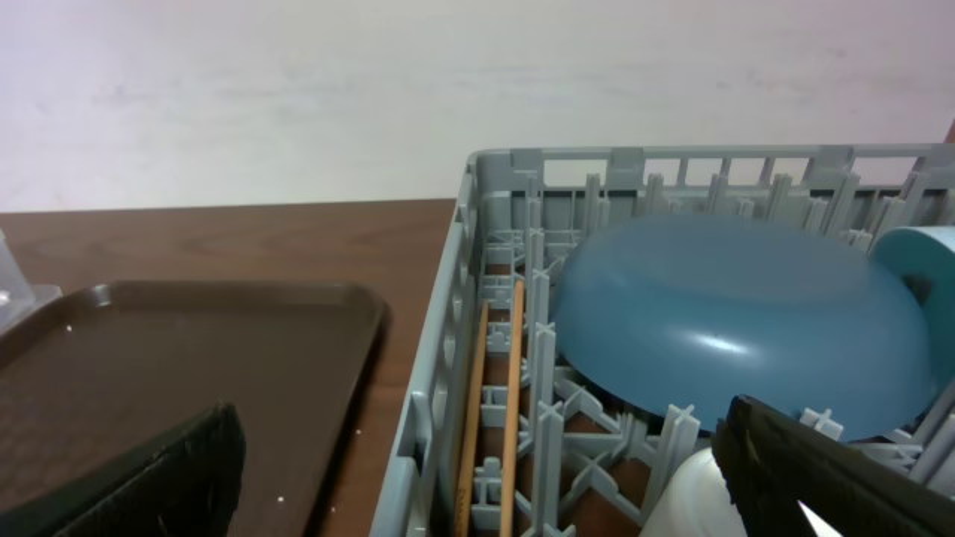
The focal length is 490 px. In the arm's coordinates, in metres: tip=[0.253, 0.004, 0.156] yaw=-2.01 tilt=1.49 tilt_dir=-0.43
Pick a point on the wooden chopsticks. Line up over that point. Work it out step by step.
Wooden chopsticks: pixel (514, 403)
Spot straight below the gripper: below the image
Offset right in the image ≈ 0.015 m
Offset up in the image ≈ 0.151 m
Image right, in the arm's axes = (cos(yaw), sin(yaw)) = (cos(-2.01), sin(-2.01)) = (-0.425, -0.905)
Image up, in the arm's axes = (-sin(yaw), cos(yaw)) = (0.905, -0.425)
Move = offset right × image right + offset up × image up = 0.015 × (-0.425, -0.905) + 0.151 × (0.905, -0.425) = (0.130, -0.078) m
Goal = tip + move = (0.253, 0.004) + (0.130, -0.078) = (0.383, -0.074) m
Distance to move = √(0.130² + (-0.078)²) = 0.152 m
Already lined up (within 0.02 m)? 0.152 ≥ 0.02, so no
